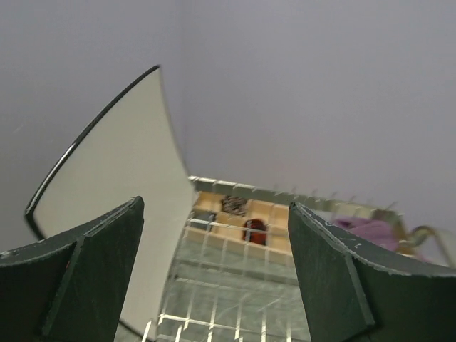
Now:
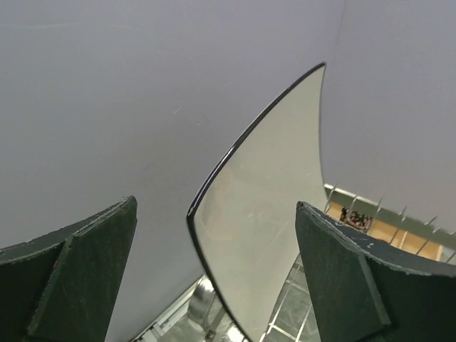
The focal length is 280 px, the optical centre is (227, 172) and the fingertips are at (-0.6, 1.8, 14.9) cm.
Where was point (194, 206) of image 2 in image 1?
[31, 206]
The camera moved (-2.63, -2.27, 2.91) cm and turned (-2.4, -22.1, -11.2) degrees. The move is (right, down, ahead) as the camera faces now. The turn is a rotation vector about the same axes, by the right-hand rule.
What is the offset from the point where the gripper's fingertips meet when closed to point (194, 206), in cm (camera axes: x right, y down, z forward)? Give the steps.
In image 1: (31, 206)
Lens distortion: small
Corrected for the turn = (31, 206) rotated by (2.4, 22.1, 11.2) degrees = (161, 167)
Shift in y = 167 - 206 = -39 px
Pixels from centre = 167 - 172 = -5 px
Depth = (focal length · move down - pixels from centre · move ahead) / shift = (280 · (-2.27) - (-5) · 2.91) / (-39) = (-635.6 - (-14.55)) / (-39) = -621.05 / (-39) = 15.9 cm
Right of the camera = (x - centre x) · depth / focal length = (194 - 227) · 15.9 / 280 = -1.9 cm
Down from the camera = (y - centre y) · depth / focal length = (206 - 172) · 15.9 / 280 = 1.9 cm
From the fingertips = (right, down, depth) - fingertips = (-1.9, 1.9, 15.9) - (-0.6, 1.8, 14.9) = (-1.3, 0.1, 1.0) cm
Between the fingers? maybe
